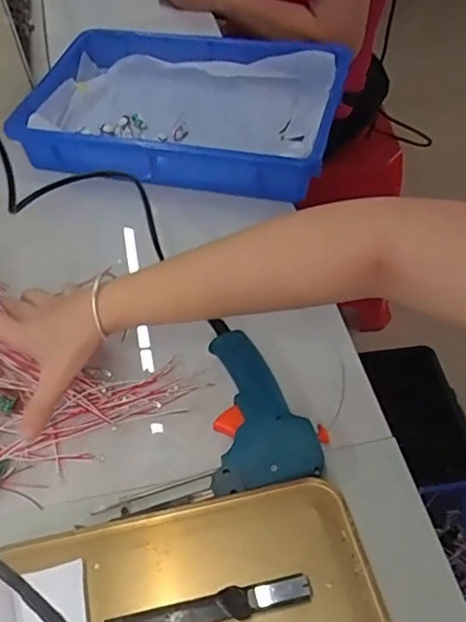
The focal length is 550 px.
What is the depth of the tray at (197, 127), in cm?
67.3
